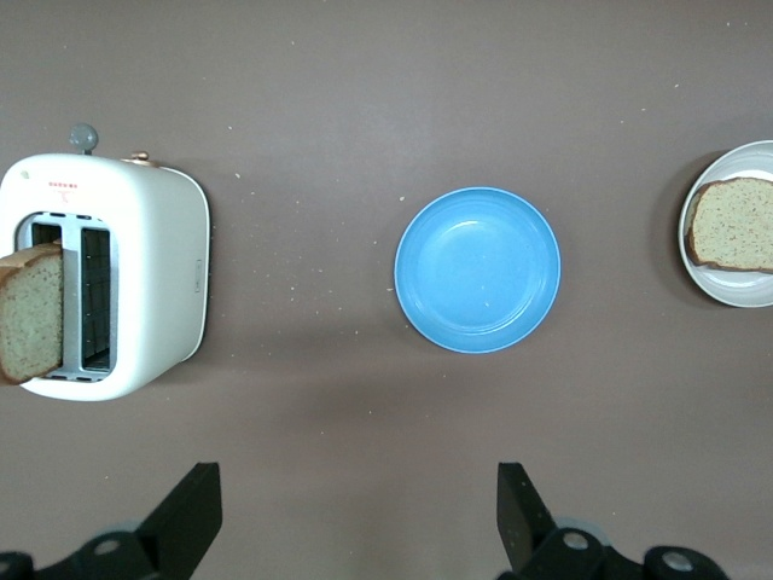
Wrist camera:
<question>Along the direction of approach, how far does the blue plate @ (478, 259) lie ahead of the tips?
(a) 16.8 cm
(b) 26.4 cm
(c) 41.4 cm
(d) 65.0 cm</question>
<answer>c</answer>
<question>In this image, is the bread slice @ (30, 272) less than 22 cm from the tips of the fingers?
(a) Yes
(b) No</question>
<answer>b</answer>
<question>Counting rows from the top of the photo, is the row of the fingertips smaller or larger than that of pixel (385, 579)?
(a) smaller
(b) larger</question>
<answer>a</answer>
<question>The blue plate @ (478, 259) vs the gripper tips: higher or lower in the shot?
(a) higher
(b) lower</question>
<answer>a</answer>
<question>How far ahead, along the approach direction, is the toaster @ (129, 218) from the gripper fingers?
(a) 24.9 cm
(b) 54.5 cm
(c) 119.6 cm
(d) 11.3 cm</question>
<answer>a</answer>
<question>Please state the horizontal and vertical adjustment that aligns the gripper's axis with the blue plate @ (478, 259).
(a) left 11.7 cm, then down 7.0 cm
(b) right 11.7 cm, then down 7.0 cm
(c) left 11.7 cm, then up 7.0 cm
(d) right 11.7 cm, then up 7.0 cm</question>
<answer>d</answer>
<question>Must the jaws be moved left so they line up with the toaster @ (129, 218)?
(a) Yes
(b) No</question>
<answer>a</answer>
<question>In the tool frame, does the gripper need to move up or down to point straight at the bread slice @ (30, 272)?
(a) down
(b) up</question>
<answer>b</answer>
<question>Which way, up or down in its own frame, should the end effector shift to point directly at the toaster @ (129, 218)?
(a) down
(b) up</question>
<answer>b</answer>
